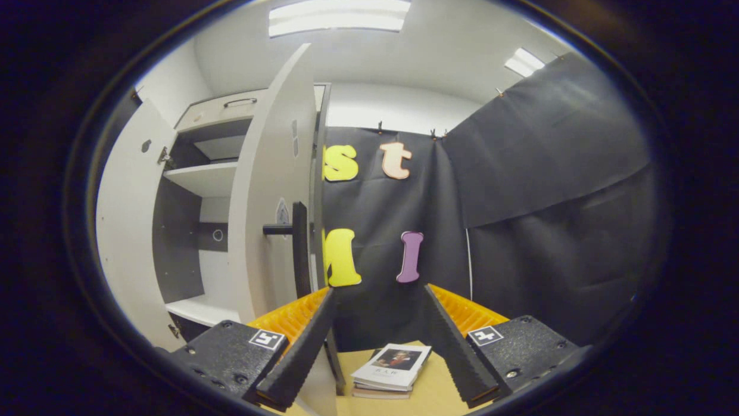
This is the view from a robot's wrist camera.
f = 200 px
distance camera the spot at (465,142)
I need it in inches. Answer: about 38.5 in
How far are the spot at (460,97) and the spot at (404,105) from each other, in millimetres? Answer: about 727 mm
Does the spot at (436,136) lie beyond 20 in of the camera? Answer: yes
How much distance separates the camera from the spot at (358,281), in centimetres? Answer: about 80.4 cm
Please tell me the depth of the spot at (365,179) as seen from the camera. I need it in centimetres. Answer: about 98.3 cm
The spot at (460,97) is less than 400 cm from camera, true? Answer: yes
